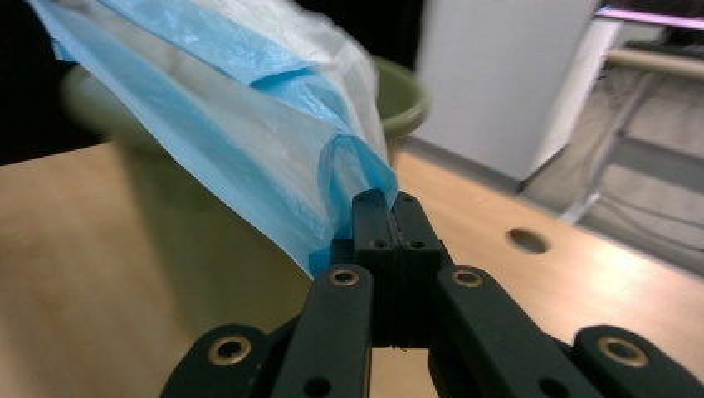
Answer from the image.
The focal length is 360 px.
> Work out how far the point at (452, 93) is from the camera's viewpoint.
Roughly 181.0 centimeters.
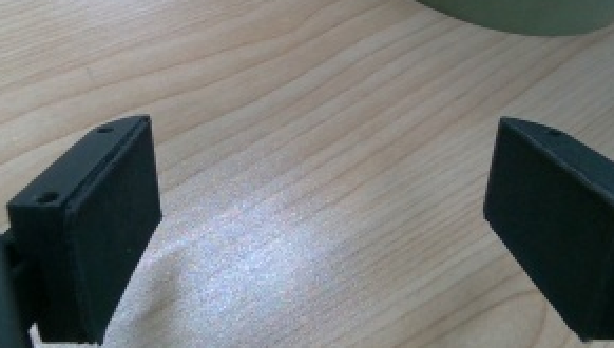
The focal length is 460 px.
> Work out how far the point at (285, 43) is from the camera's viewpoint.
Roughly 17.1 centimeters.
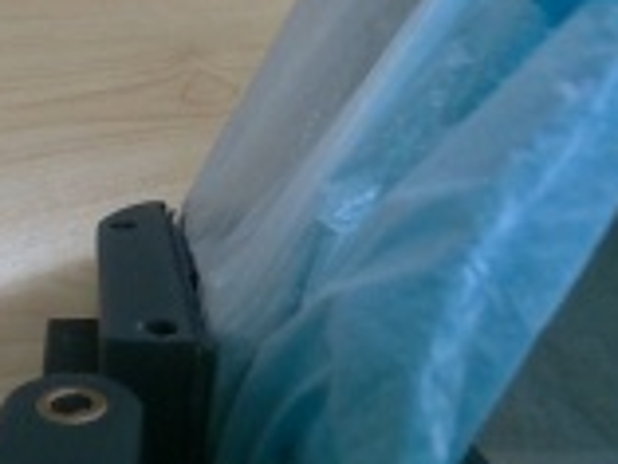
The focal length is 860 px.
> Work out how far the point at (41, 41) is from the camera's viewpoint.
Roughly 28.0 centimeters.
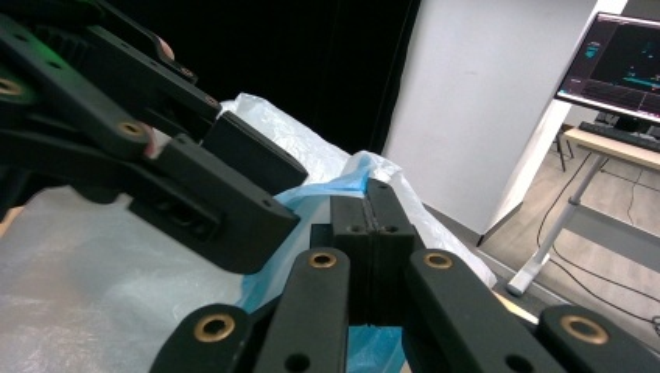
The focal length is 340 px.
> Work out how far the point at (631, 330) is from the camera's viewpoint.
Roughly 143.9 centimeters.
